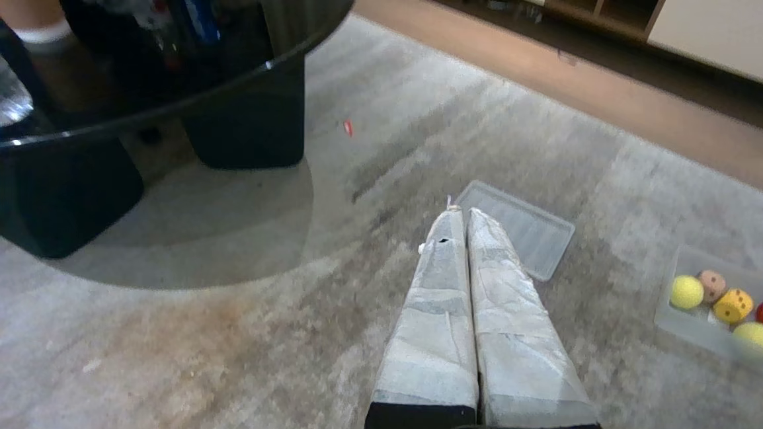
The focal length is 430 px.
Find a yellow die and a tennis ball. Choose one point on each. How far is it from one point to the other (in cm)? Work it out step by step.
Yellow die: pixel (732, 308), depth ≈ 81.3 cm
Tennis ball: pixel (689, 291), depth ≈ 81.6 cm
Offset across the image ≈ 8.9 cm
Depth offset = 81.6 − 81.3 = 0.3 cm
Distance = √(offset across the image² + depth offset²) = √(8.9² + 0.3²) = 8.9 cm
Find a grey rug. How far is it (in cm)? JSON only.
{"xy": [195, 336], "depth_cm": 75.8}
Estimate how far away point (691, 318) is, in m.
0.790
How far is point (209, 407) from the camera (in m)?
0.685
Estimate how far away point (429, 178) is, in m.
1.045
